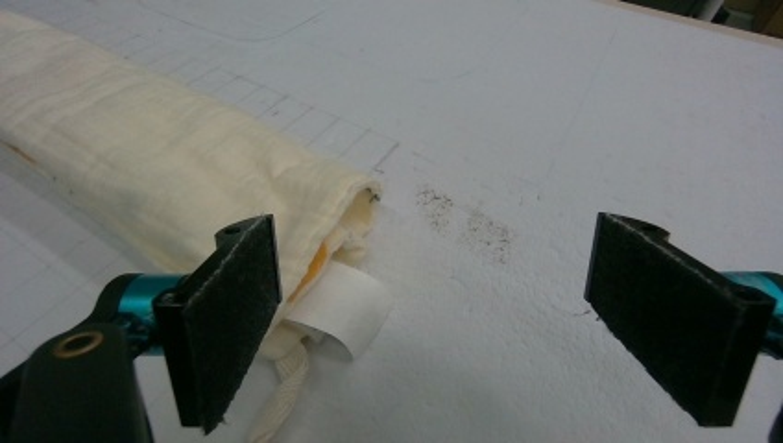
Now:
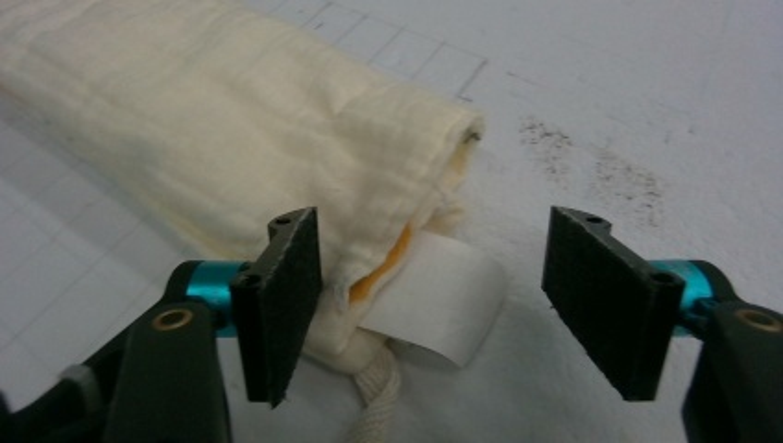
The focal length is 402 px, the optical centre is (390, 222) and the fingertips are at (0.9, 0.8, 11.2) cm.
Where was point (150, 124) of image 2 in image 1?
[137, 181]
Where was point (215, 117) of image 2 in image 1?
[187, 179]
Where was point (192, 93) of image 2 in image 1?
[171, 162]
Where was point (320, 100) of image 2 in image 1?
[264, 169]
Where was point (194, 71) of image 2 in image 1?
[175, 148]
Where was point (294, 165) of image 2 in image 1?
[240, 208]
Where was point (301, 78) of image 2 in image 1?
[253, 154]
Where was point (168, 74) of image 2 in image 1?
[155, 150]
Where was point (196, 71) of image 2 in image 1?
[176, 148]
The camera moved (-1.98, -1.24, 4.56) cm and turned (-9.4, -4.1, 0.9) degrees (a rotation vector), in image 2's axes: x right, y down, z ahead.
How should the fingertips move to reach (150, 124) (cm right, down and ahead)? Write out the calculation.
Match in image 1: (137, 181)
Lens distortion: small
Without the rotation = (137, 181) rotated by (9.4, 4.1, -0.9) degrees = (168, 120)
Shift in x = 168 - 150 = 18 px
Pixels from centre = 168 - 390 = -222 px
Depth = (focal length × move right - pixels from centre × move ahead) / shift = (402 × (-1.98) - (-222) × 4.56) / 18 = (-795.96 - (-1012.32)) / 18 = 216.36 / 18 = 12.0 cm
Right of the camera = (x - centre x) × depth / focal length = (150 - 390) × 12.0 / 402 = -7.2 cm
Down from the camera = (y - centre y) × depth / focal length = (124 - 222) × 12.0 / 402 = -2.9 cm
Offset = (right, down, depth) - fingertips = (-7.2, -2.9, 12.0) - (0.9, 0.8, 11.2) = (-8.1, -3.7, 0.8) cm
Is that point where the fingertips would close? no
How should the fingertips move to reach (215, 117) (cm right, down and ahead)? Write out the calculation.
Match in image 1: (187, 179)
Lens distortion: small
Without the rotation = (187, 179) rotated by (9.4, 4.1, -0.9) degrees = (215, 116)
Shift in y = 116 - 117 = -1 px, too small to triangulate
Depth ≈ 12.7 cm
Right of the camera = (x - centre x) × depth / focal length = (215 - 390) × 12.7 / 402 = -5.5 cm
Down from the camera = (y - centre y) × depth / focal length = (117 - 222) × 12.7 / 402 = -3.3 cm
Offset = (right, down, depth) - fingertips = (-5.5, -3.3, 12.7) - (0.9, 0.8, 11.2) = (-6.4, -4.1, 1.5) cm
Is that point where the fingertips would close? no
